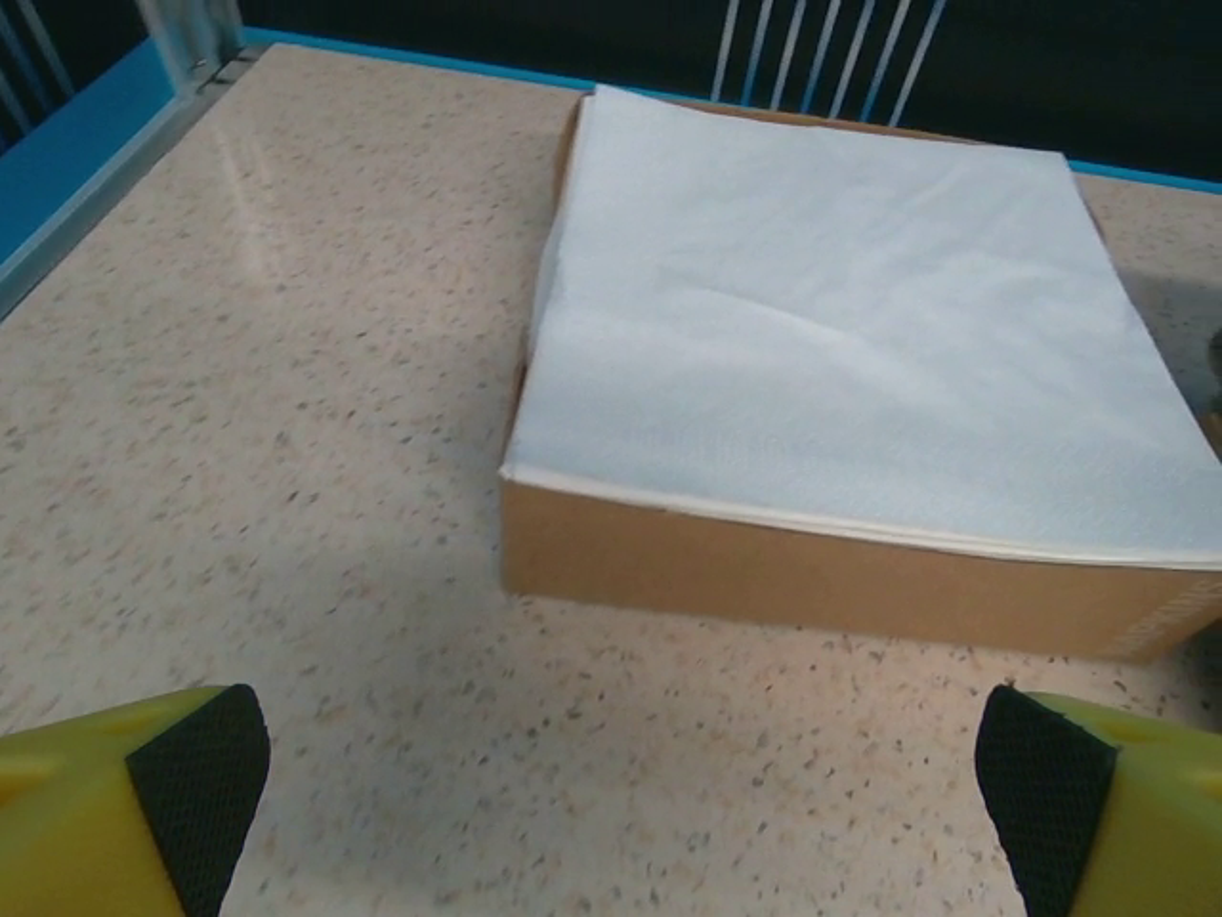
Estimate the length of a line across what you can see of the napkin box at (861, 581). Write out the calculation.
Real size ~ 19.5 cm
Endpoints: (502, 536), (1205, 625)
Size in the image = sqrt((1205 - 502)**2 + (625 - 536)**2) = 709 px
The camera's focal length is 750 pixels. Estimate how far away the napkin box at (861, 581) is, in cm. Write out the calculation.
Distance = focal length * real size / size in the image = 750 * 19.5 / 709 = 20.6 cm
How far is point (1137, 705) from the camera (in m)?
0.221
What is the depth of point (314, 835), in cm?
18.3
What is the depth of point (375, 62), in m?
0.430
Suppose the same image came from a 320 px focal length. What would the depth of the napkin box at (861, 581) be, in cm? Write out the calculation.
Distance = focal length * real size / size in the image = 320 * 19.5 / 709 = 8.8 cm
